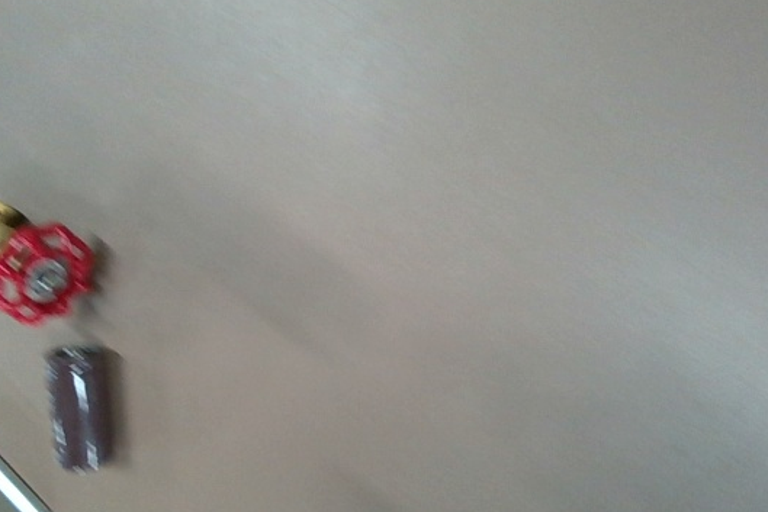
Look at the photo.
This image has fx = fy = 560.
true length of the electrolytic capacitor	67 mm.
the electrolytic capacitor real width	32 mm.
direct distance the red-handled valve at (29,267)–the electrolytic capacitor at (80,408)	78 mm.
the electrolytic capacitor distance from lens	291 mm.
